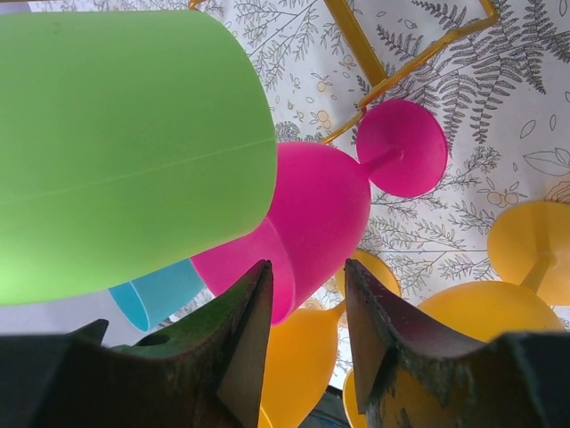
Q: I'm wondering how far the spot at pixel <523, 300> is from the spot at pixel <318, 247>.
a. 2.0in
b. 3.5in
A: b
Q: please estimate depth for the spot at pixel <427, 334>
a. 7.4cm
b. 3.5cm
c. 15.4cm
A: a
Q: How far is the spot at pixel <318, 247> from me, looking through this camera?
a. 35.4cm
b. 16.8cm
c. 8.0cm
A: b
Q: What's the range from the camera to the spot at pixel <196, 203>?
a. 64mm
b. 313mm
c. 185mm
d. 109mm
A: d
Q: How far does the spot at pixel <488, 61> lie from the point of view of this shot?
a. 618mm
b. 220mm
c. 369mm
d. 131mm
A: b
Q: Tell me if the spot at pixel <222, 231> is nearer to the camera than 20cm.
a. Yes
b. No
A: a
